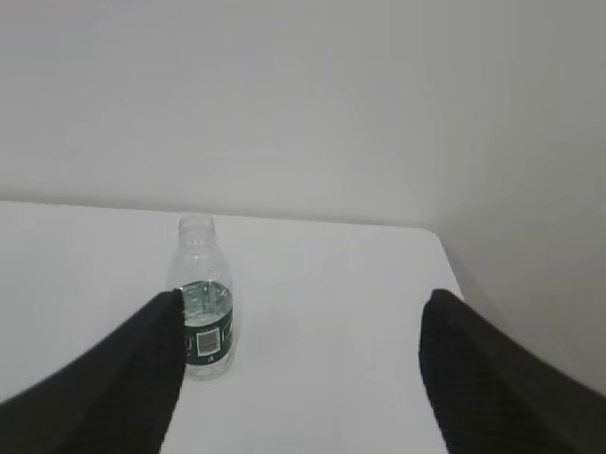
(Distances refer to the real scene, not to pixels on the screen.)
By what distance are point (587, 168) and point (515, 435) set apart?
0.677 m

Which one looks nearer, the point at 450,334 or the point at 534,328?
the point at 450,334

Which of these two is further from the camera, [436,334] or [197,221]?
[197,221]

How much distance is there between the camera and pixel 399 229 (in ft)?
2.283

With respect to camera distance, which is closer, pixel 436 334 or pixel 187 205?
pixel 436 334

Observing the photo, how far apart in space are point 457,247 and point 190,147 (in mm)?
437

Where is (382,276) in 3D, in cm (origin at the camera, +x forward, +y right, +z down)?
(59.9, 9.9, 8.6)

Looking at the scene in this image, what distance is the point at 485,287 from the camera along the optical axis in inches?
30.96

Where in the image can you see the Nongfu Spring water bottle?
(203, 300)

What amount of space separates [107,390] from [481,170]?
64.9cm

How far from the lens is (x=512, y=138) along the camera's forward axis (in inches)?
24.54

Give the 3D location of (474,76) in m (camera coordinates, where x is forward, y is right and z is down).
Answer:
(0.577, 0.209, -0.166)

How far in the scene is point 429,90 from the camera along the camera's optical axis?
0.590 m

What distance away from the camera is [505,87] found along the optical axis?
22.94 inches

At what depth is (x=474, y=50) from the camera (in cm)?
55.8

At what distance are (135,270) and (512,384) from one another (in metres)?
0.551

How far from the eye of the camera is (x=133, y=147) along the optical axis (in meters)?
0.648

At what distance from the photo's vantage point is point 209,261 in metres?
0.386
